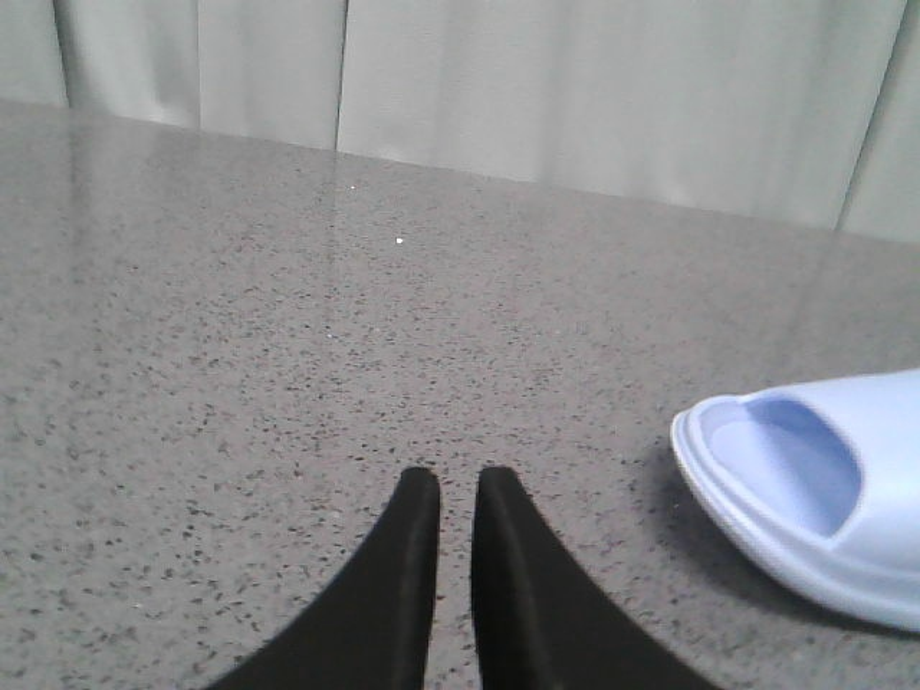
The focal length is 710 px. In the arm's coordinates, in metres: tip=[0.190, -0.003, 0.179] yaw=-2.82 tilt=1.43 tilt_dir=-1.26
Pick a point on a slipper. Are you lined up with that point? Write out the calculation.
Slipper: pixel (802, 470)
Going straight down, the gripper lands: below the image
Error right in the image ≈ 0.131 m
Error up in the image ≈ 0.105 m
Image right, in the arm's axes = (cos(yaw), sin(yaw)) = (cos(-2.82), sin(-2.82)) = (-0.949, -0.316)
Image up, in the arm's axes = (-sin(yaw), cos(yaw)) = (0.316, -0.949)
Move = error right × image right + error up × image up = 0.131 × (-0.949, -0.316) + 0.105 × (0.316, -0.949) = (-0.091, -0.141) m
New position = tip + move = (0.190, -0.003) + (-0.091, -0.141) = (0.099, -0.144) m
Distance to move = √((-0.091)² + (-0.141)²) = 0.168 m
Lined up (within 0.02 m)? 0.168 ≥ 0.02, so no
